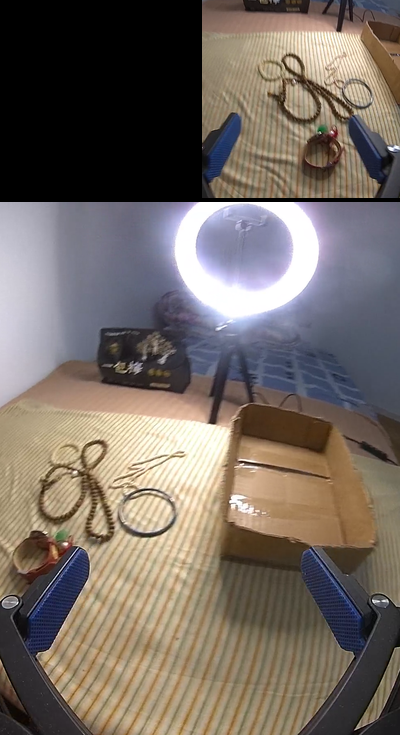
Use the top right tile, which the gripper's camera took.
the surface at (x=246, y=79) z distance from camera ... 30.4 centimetres
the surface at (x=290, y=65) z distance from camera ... 34.1 centimetres
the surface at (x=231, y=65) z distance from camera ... 31.6 centimetres
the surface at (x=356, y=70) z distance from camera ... 35.3 centimetres
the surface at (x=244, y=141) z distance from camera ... 23.9 centimetres
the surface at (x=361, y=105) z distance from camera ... 29.9 centimetres
